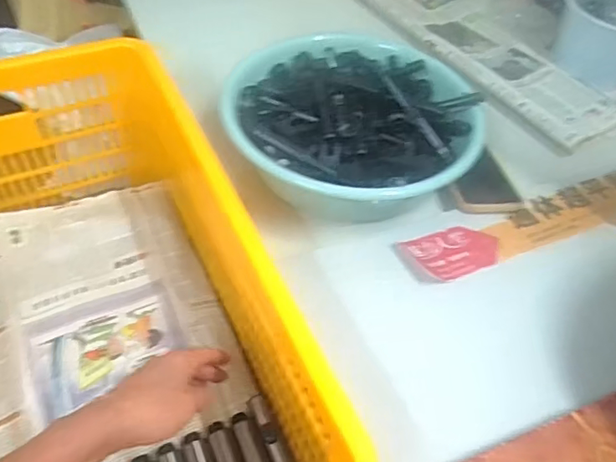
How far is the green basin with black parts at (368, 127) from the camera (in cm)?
65.0
